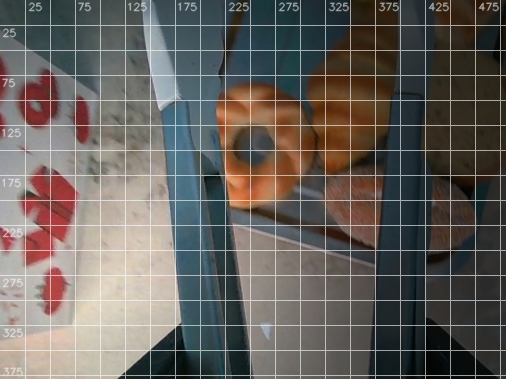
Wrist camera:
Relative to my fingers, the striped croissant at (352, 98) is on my right.
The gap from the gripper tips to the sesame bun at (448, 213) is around 229 mm.
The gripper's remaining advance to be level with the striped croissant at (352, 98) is 249 mm.
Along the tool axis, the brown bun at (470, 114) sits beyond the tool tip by 251 mm.
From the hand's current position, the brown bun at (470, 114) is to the right.
